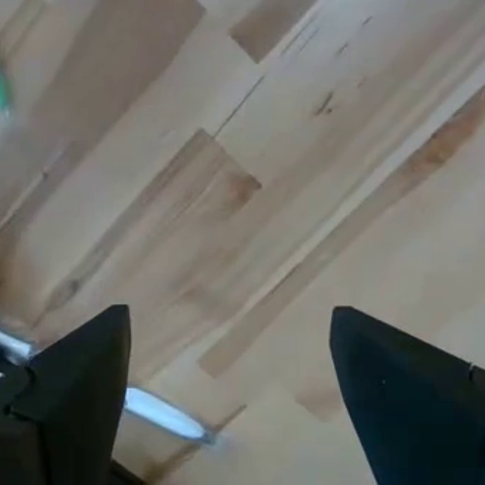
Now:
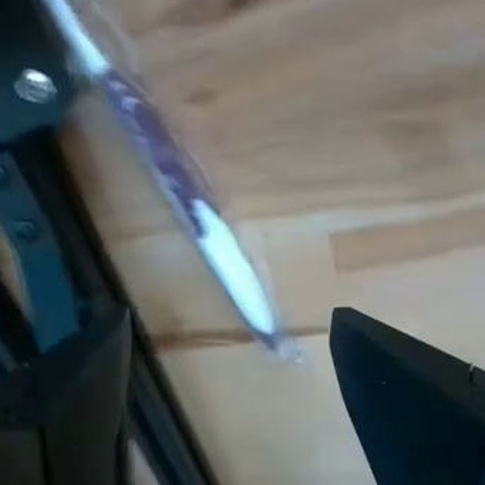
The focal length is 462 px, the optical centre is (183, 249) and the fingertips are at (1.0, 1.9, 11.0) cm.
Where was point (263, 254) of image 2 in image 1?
[170, 393]
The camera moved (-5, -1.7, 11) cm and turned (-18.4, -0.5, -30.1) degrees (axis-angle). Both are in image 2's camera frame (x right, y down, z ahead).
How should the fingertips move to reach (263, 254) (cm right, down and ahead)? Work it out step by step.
Match in image 1: (170, 393)
Lens distortion: small
Without the rotation = (170, 393) rotated by (18.4, 0.5, 30.1) degrees = (144, 223)
Parallax in x = 144 − 263 = -119 px
Pixels from centre = 144 − 183 = -39 px
Depth = (focal length × move right − pixels from centre × move ahead) / parallax = (462 × (-5) − (-39) × 11) / (-119) = (-2310 − (-429)) / (-119) = -1881 / (-119) = 15.8 cm
Right of the camera = (x − centre x) × depth / focal length = (263 − 183) × 15.8 / 462 = 2.7 cm
Down from the camera = (y − centre y) × depth / focal length = (254 − 249) × 15.8 / 462 = 0.2 cm
From the fingertips = (right, down, depth) − fingertips = (2.7, 0.2, 15.8) − (1.0, 1.9, 11.0) = (1.7, -1.7, 4.8) cm
If I closed now, would that point be between the fingertips? no
